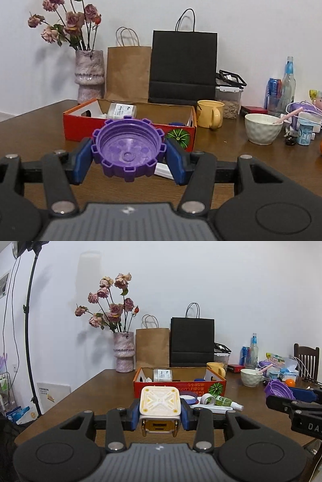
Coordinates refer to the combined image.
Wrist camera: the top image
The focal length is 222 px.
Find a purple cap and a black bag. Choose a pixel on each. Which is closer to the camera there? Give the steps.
Purple cap: pixel (129, 149), depth ≈ 13.5 cm
Black bag: pixel (184, 66), depth ≈ 82.2 cm
Compare the depths: 13.5 < 82.2
Answer: purple cap
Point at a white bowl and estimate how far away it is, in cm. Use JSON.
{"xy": [263, 128], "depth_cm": 50.9}
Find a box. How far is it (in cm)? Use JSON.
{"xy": [81, 127], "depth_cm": 54.1}
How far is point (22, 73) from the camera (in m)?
1.203
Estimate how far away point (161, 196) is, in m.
0.331
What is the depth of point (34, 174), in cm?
8.7
